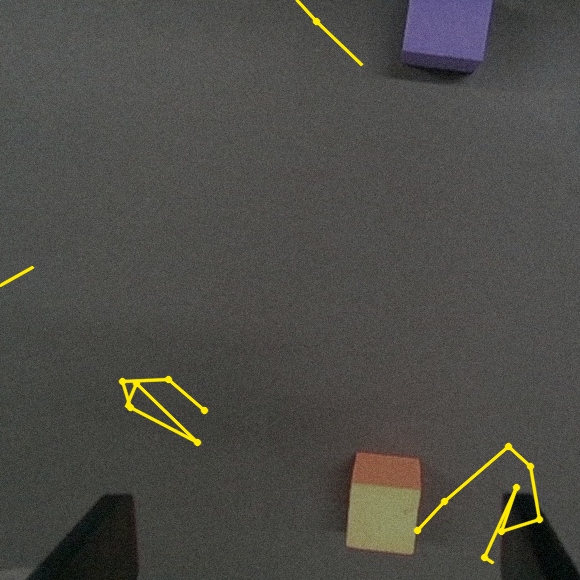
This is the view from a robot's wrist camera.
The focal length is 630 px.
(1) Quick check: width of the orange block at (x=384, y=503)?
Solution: About 6 cm.
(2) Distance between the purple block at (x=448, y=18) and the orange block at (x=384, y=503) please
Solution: I get 40 cm.
